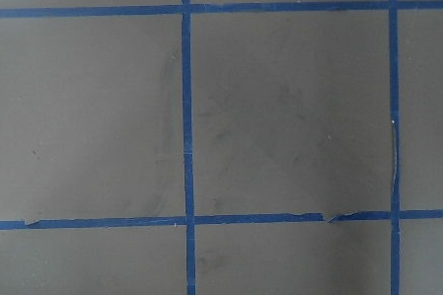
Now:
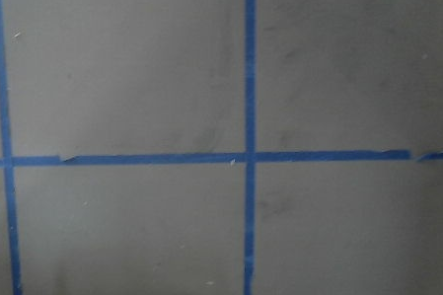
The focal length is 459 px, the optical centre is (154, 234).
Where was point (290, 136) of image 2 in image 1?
[222, 203]
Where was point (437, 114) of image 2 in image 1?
[342, 184]
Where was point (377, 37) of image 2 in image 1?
[289, 123]
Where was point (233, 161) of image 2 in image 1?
[175, 223]
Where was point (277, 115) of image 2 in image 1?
[211, 186]
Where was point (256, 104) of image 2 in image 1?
[192, 176]
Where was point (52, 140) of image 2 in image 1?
[17, 207]
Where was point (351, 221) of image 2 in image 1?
[278, 274]
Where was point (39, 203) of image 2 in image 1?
[4, 263]
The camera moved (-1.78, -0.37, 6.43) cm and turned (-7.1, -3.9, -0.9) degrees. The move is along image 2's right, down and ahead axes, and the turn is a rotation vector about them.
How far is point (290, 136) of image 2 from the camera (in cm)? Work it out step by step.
Same point in image 1: (222, 203)
Lens distortion: small
With the camera's turn undone = (222, 203) rotated by (7.1, 3.9, 0.9) degrees = (257, 146)
Disparity in x = 257 - 290 = -33 px
Pixels from centre = 257 - 154 = 103 px
Depth = (focal length * move right - pixels from centre * move ahead) / disparity = (459 * (-1.78) - 103 * 6.43) / (-33) = (-817.02 - 662.29) / (-33) = -1479.31 / (-33) = 44.8 cm
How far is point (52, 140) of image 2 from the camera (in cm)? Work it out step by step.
Same point in image 1: (17, 207)
Lens distortion: small
With the camera's turn undone = (17, 207) rotated by (7.1, 3.9, 0.9) degrees = (50, 148)
Disparity in y = 148 - 140 = 8 px, too small to triangulate
Estimated depth ≈ 45.8 cm
